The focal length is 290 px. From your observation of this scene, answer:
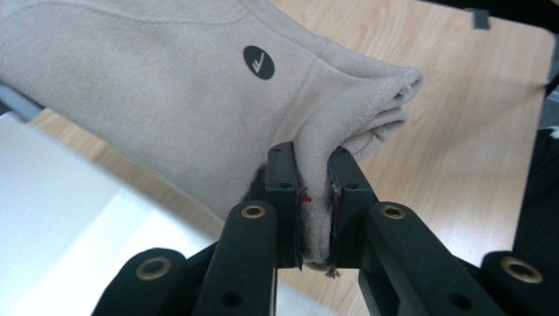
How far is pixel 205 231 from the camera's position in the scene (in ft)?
1.005

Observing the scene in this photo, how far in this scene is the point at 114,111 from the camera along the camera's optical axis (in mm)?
102

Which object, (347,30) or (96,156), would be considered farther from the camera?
(347,30)

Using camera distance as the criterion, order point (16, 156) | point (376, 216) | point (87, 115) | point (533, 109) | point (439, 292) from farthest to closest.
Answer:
point (16, 156)
point (533, 109)
point (87, 115)
point (376, 216)
point (439, 292)

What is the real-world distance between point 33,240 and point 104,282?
0.108 m

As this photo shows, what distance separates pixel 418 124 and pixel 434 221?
121 millimetres

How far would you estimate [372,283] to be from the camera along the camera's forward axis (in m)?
0.071

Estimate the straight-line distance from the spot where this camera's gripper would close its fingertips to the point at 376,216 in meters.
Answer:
0.047

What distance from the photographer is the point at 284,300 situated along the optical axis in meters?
0.263

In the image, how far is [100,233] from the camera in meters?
0.311

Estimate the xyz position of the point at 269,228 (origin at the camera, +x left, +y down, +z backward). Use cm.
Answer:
(0.2, 1.6, -6.5)

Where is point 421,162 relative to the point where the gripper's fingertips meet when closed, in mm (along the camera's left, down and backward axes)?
(-151, -3, -209)

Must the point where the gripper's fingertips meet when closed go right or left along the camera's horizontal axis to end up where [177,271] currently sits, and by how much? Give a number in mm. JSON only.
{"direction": "left", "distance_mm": 29}

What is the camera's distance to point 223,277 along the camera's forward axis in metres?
0.051

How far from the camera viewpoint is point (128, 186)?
0.342 metres

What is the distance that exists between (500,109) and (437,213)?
0.545 feet

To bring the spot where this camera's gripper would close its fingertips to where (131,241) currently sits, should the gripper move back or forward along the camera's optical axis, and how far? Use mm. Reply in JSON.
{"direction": "forward", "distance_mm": 191}

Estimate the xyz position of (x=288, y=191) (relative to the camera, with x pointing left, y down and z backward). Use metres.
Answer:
(-0.002, 0.009, -0.076)

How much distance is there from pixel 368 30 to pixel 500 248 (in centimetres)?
33.5

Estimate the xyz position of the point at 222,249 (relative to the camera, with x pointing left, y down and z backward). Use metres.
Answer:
(0.012, 0.018, -0.058)

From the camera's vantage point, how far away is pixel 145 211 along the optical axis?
1.056ft

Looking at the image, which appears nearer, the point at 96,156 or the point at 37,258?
the point at 37,258

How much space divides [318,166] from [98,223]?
12.63 inches

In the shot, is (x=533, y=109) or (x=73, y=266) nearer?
(x=73, y=266)

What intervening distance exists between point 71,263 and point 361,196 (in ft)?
1.115

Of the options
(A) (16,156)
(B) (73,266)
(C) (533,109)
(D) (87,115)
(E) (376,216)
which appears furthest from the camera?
(A) (16,156)

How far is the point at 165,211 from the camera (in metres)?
0.321
